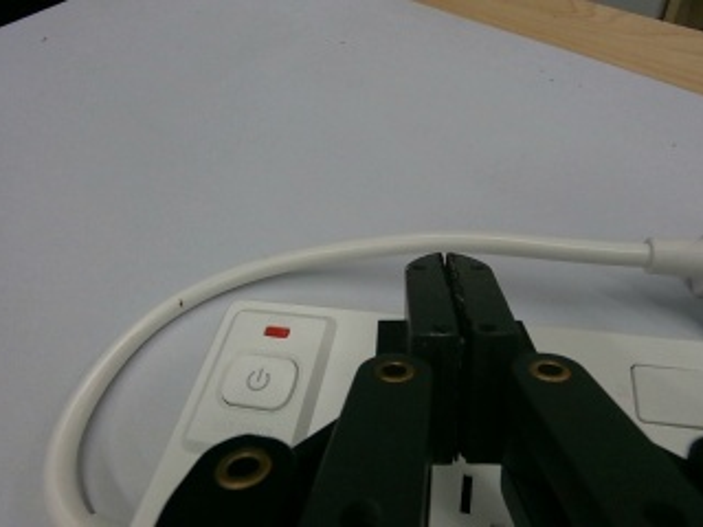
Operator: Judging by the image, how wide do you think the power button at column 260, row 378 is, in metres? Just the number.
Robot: 0.017
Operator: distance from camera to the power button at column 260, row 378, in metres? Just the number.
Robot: 0.117
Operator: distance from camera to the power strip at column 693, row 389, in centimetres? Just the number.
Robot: 10.6
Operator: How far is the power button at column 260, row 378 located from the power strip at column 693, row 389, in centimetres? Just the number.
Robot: 10.0
